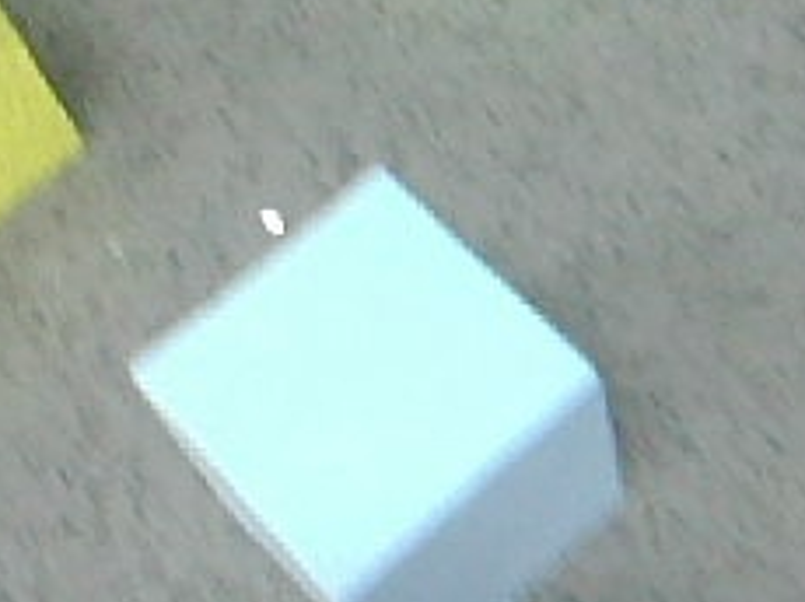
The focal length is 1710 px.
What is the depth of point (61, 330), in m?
0.377
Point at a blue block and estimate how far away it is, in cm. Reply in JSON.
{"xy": [379, 404], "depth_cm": 29.7}
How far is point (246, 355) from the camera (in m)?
0.303
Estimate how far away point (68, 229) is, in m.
0.389
